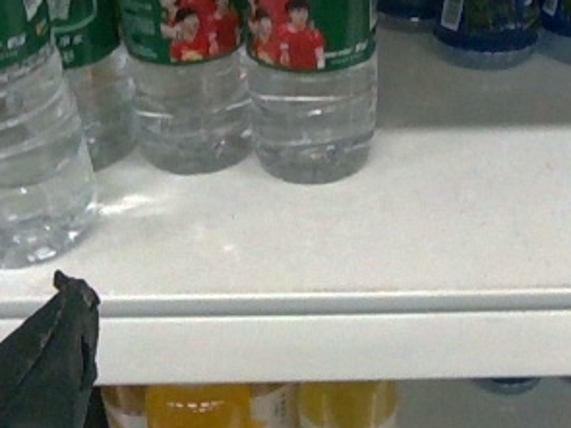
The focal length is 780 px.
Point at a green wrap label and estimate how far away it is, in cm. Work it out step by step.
Pixel: (310, 4)
Edges: (249, 10), (377, 8)
Span in the image = sqrt((377 - 249)^2 + (10 - 8)^2) = 128 px
True span: about 5.7 cm
Depth = focal length * true span / span in the image = 780 * 5.7 / 128 = 34.7 cm
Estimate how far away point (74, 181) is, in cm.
32.7
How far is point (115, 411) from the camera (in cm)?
50.2
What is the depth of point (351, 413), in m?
0.478
